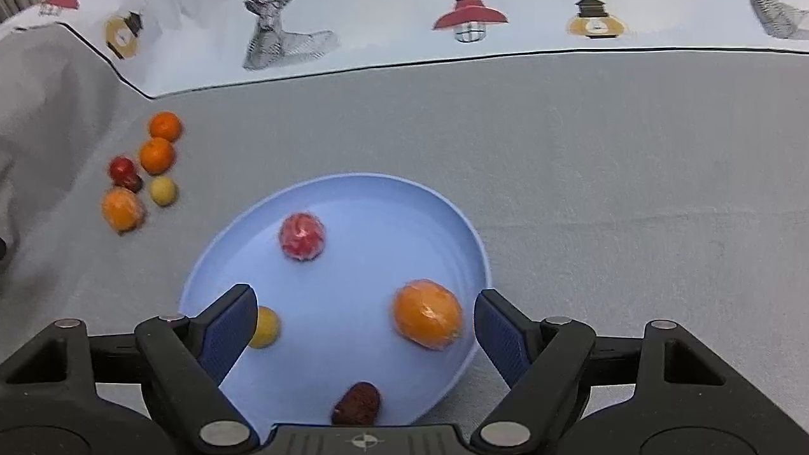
Look at the orange near (425,310): is the red fruit near (301,235) to its left or its right in the photo?

left

Relative to the small tan-yellow round fruit near (273,330), which way is the orange near (425,310) in the photo: right or left?

right

On the screen, to get to the light-blue plate near (393,233), which vertical direction does the orange near (425,310) need to take?

up

Would the red fruit near (301,235) be too wide to fit between fingers spread 80 millimetres apart?

no

To bring the small tan-yellow round fruit near (273,330) over to the red fruit near (301,235), does the robot need to move it down or up in the image?

up

